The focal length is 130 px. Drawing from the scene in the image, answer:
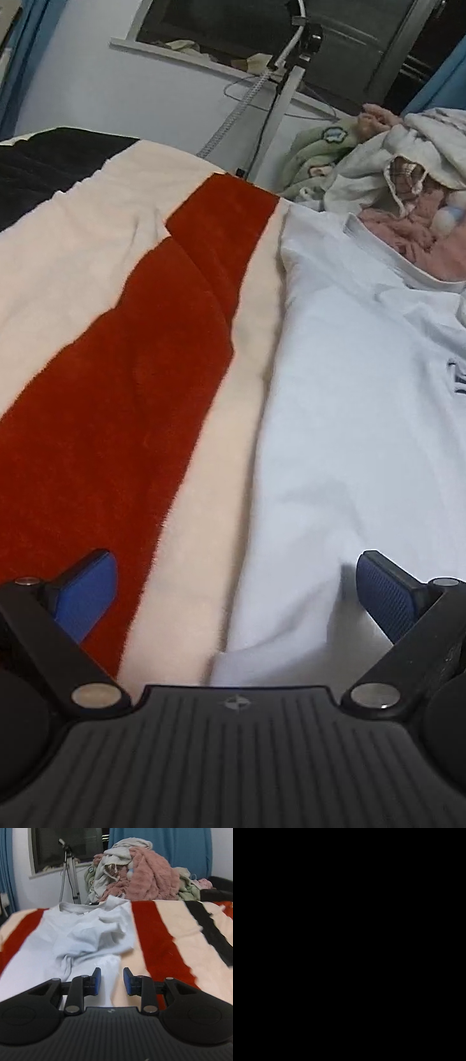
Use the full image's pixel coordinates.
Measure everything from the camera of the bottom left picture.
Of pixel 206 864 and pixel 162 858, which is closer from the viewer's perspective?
pixel 162 858

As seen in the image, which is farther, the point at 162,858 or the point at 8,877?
the point at 8,877

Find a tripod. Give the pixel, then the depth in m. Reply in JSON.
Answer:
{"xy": [70, 874], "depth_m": 1.079}

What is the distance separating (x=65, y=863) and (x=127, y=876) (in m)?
0.61

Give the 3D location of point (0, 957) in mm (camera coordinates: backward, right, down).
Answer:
(-246, -297, 36)

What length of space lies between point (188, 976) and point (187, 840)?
69.47 inches

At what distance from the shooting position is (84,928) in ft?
0.74

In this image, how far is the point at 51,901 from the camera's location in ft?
4.76

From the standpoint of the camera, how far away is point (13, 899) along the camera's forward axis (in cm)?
128.8

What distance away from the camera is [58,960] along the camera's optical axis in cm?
18.5

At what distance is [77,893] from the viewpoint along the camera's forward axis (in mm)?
1236

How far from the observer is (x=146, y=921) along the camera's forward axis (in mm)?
368

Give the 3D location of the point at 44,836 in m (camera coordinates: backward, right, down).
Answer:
(-1.064, -0.889, -1.345)

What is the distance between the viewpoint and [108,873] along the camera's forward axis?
92.3 centimetres

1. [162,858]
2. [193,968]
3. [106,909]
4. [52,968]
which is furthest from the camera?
[162,858]

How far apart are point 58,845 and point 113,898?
1.52 m

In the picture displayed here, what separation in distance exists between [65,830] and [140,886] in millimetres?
1280

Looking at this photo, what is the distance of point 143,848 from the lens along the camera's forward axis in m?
0.85
